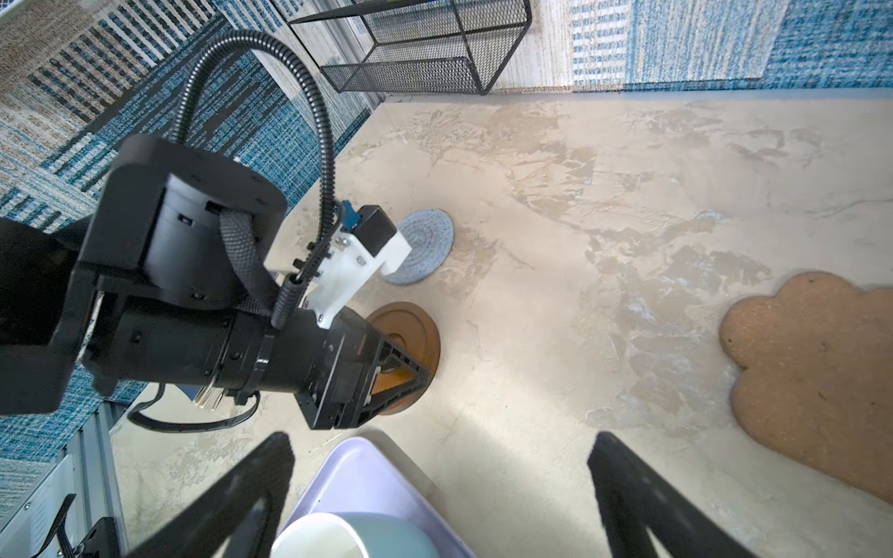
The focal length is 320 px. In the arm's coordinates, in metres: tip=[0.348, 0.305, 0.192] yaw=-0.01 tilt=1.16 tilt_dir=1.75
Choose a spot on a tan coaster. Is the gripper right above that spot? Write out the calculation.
Tan coaster: pixel (807, 340)
Spot straight below the gripper: (537, 496)
Error right in the image ~ 0.187 m
Error up in the image ~ 0.071 m
Image right, in the arm's axes = (cos(yaw), sin(yaw)) = (cos(-0.01), sin(-0.01)) = (1.000, -0.010)
Image up, in the arm's axes = (-sin(yaw), cos(yaw)) = (0.010, 1.000)
Move = error right * image right + error up * image up = 0.187 * (1.000, -0.010) + 0.071 * (0.010, 1.000) = (0.188, 0.069) m
Target = tip + move = (0.348, 0.305) + (0.188, 0.069) = (0.536, 0.374) m
Distance to move = sqrt(0.188**2 + 0.069**2) = 0.200 m
Lined up (within 0.02 m)? 0.200 >= 0.02, so no
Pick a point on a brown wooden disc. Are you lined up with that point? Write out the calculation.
Brown wooden disc: pixel (404, 322)
Spot straight below the gripper: (537, 496)
Error right in the image ~ -0.106 m
Error up in the image ~ 0.148 m
Image right, in the arm's axes = (cos(yaw), sin(yaw)) = (cos(-0.01), sin(-0.01)) = (1.000, -0.010)
Image up, in the arm's axes = (-sin(yaw), cos(yaw)) = (0.010, 1.000)
Move = error right * image right + error up * image up = -0.106 * (1.000, -0.010) + 0.148 * (0.010, 1.000) = (-0.105, 0.149) m
Target = tip + move = (0.348, 0.305) + (-0.105, 0.149) = (0.243, 0.454) m
Distance to move = sqrt((-0.105)**2 + 0.149**2) = 0.182 m
Lined up (within 0.02 m)? 0.182 >= 0.02, so no
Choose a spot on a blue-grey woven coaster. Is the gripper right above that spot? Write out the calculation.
Blue-grey woven coaster: pixel (426, 229)
Spot straight below the gripper: (537, 496)
Error right in the image ~ -0.084 m
Error up in the image ~ 0.267 m
Image right, in the arm's axes = (cos(yaw), sin(yaw)) = (cos(-0.01), sin(-0.01)) = (1.000, -0.010)
Image up, in the arm's axes = (-sin(yaw), cos(yaw)) = (0.010, 1.000)
Move = error right * image right + error up * image up = -0.084 * (1.000, -0.010) + 0.267 * (0.010, 1.000) = (-0.081, 0.268) m
Target = tip + move = (0.348, 0.305) + (-0.081, 0.268) = (0.267, 0.573) m
Distance to move = sqrt((-0.081)**2 + 0.268**2) = 0.280 m
Lined up (within 0.02 m)? 0.280 >= 0.02, so no
